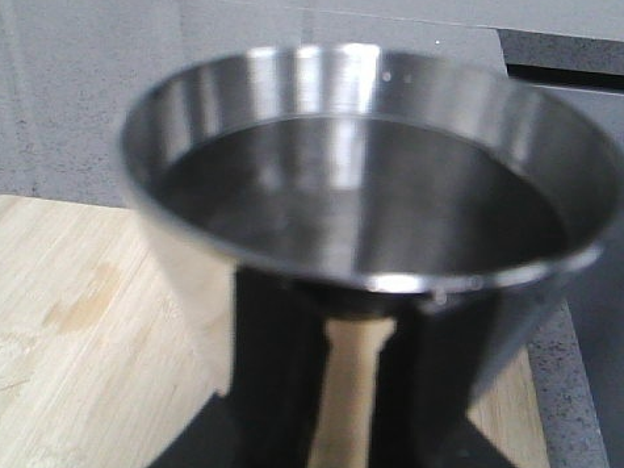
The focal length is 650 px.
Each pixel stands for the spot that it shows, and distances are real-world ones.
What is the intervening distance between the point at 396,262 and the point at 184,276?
5.7 centimetres

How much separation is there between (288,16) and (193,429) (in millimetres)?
684

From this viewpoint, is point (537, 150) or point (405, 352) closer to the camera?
point (405, 352)

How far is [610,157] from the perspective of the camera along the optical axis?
102 mm

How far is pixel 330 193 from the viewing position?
0.423 ft

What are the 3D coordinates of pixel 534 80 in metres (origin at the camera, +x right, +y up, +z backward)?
(0.263, 0.182, -0.756)

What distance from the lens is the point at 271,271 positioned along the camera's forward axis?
0.201 ft

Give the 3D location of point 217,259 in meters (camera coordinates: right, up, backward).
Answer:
(-0.009, -0.003, -0.065)

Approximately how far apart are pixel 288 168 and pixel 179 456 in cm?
6.5

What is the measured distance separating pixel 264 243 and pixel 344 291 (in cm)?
6.0

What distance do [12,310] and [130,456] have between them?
0.096m

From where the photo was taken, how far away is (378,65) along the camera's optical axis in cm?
12.1

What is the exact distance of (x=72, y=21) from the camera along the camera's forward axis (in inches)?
25.77

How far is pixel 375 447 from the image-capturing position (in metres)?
0.076

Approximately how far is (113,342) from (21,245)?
3.44 inches

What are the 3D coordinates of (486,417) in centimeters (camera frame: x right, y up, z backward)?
(6.7, -7.0, -25.2)

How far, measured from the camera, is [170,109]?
0.110 metres

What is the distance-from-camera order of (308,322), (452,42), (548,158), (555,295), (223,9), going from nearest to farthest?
(308,322)
(555,295)
(548,158)
(452,42)
(223,9)

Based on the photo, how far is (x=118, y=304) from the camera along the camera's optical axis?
0.292m

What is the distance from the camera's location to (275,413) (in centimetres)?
7.5

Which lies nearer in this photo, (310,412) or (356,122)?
(310,412)

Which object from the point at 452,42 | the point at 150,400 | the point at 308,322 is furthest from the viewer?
the point at 452,42

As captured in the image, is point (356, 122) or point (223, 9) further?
point (223, 9)
